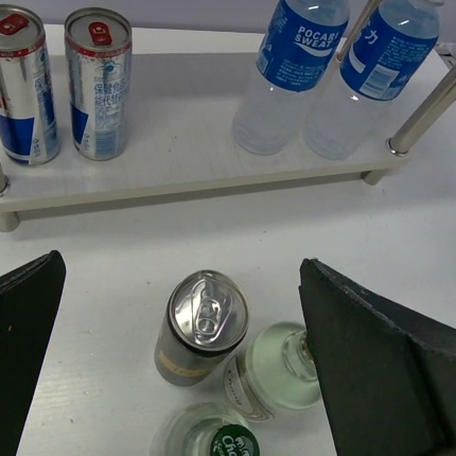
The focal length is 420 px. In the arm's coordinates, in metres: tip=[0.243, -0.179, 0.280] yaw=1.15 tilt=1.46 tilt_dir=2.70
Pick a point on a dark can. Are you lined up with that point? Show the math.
Dark can: at (206, 319)
Spot straight below the gripper: (123, 396)
Error right in the image ≈ 0.039 m
Error up in the image ≈ 0.025 m
Image right, in the arm's axes = (cos(yaw), sin(yaw)) = (cos(1.15), sin(1.15)) = (0.408, 0.913)
Image up, in the arm's axes = (-sin(yaw), cos(yaw)) = (-0.913, 0.408)
Move = error right × image right + error up × image up = 0.039 × (0.408, 0.913) + 0.025 × (-0.913, 0.408) = (-0.007, 0.046) m
Goal = tip + move = (0.243, -0.179) + (-0.007, 0.046) = (0.236, -0.133) m
Distance to move = √((-0.007)² + 0.046²) = 0.047 m
Lined up (within 0.02 m)? 0.047 ≥ 0.02, so no
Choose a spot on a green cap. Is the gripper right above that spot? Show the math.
Green cap: at (234, 448)
Spot straight below the gripper: (123, 396)
Error right in the image ≈ 0.050 m
Error up in the image ≈ -0.050 m
Image right, in the arm's axes = (cos(yaw), sin(yaw)) = (cos(1.15), sin(1.15)) = (0.408, 0.913)
Image up, in the arm's axes = (-sin(yaw), cos(yaw)) = (-0.913, 0.408)
Move = error right × image right + error up × image up = 0.050 × (0.408, 0.913) + (-0.050) × (-0.913, 0.408) = (0.066, 0.025) m
Goal = tip + move = (0.243, -0.179) + (0.066, 0.025) = (0.309, -0.154) m
Distance to move = √(0.066² + 0.025²) = 0.071 m
Lined up (within 0.02 m)? 0.071 ≥ 0.02, so no
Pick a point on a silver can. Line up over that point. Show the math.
Silver can: at (98, 34)
Spot straight below the gripper: (123, 396)
Error right in the image ≈ -0.059 m
Error up in the image ≈ 0.219 m
Image right, in the arm's axes = (cos(yaw), sin(yaw)) = (cos(1.15), sin(1.15)) = (0.408, 0.913)
Image up, in the arm's axes = (-sin(yaw), cos(yaw)) = (-0.913, 0.408)
Move = error right × image right + error up × image up = -0.059 × (0.408, 0.913) + 0.219 × (-0.913, 0.408) = (-0.224, 0.035) m
Goal = tip + move = (0.243, -0.179) + (-0.224, 0.035) = (0.019, -0.144) m
Distance to move = √((-0.224)² + 0.035²) = 0.227 m
Already lined up (within 0.02 m)? 0.227 ≥ 0.02, so no
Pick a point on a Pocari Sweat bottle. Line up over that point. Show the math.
Pocari Sweat bottle: at (308, 23)
Spot straight below the gripper: (123, 396)
Error right in the image ≈ 0.102 m
Error up in the image ≈ 0.244 m
Image right, in the arm's axes = (cos(yaw), sin(yaw)) = (cos(1.15), sin(1.15)) = (0.408, 0.913)
Image up, in the arm's axes = (-sin(yaw), cos(yaw)) = (-0.913, 0.408)
Move = error right × image right + error up × image up = 0.102 × (0.408, 0.913) + 0.244 × (-0.913, 0.408) = (-0.181, 0.193) m
Goal = tip + move = (0.243, -0.179) + (-0.181, 0.193) = (0.062, 0.014) m
Distance to move = √((-0.181)² + 0.193²) = 0.265 m
Already lined up (within 0.02 m)? 0.265 ≥ 0.02, so no
